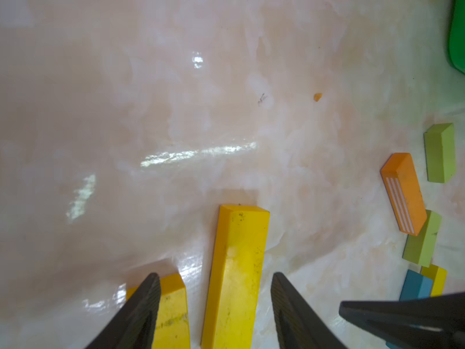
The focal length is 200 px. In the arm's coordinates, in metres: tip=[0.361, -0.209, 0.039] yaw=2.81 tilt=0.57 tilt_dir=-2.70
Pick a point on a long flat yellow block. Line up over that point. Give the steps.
Long flat yellow block: pixel (236, 271)
Spot straight below the gripper: (199, 254)
Error right in the picture ≈ 0.018 m
Error up in the picture ≈ -0.006 m
Picture right, in the arm's axes = (cos(yaw), sin(yaw)) = (cos(2.81), sin(2.81)) = (-0.946, 0.326)
Picture up, in the arm's axes = (-sin(yaw), cos(yaw)) = (-0.326, -0.946)
Move = error right × picture right + error up × picture up = 0.018 × (-0.946, 0.326) + (-0.006) × (-0.326, -0.946) = (-0.015, 0.012) m
New position = tip + move = (0.361, -0.209) + (-0.015, 0.012) = (0.346, -0.197) m
Length of the move = √((-0.015)² + 0.012²) = 0.019 m
Lined up already (within 0.02 m)? 0.019 < 0.02, so yes
